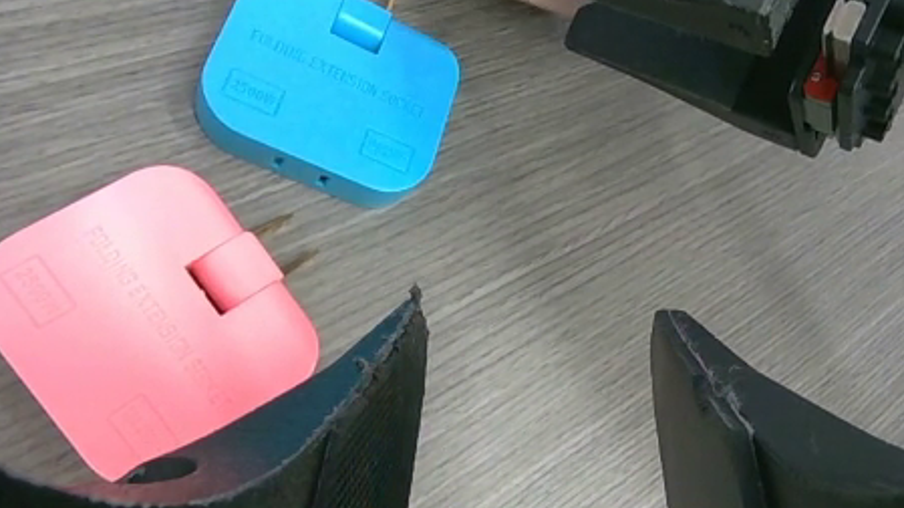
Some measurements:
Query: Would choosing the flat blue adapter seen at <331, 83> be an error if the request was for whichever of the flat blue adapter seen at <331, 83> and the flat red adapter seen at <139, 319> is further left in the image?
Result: yes
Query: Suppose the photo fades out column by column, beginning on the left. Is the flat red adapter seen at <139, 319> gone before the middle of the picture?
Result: yes
